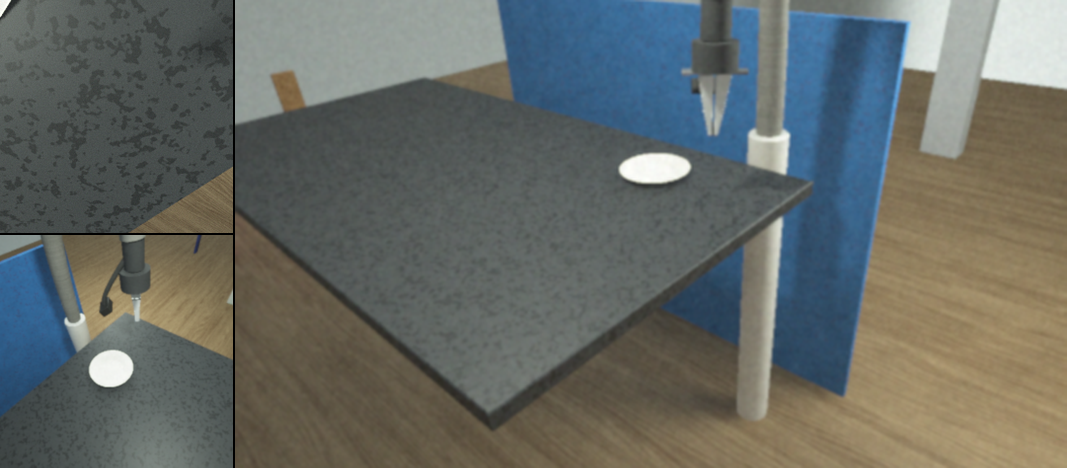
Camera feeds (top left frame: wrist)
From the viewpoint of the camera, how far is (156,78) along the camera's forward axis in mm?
190

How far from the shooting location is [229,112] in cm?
20.9

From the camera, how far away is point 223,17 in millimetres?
170

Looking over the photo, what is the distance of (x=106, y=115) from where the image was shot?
204 mm

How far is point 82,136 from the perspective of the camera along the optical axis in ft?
0.70
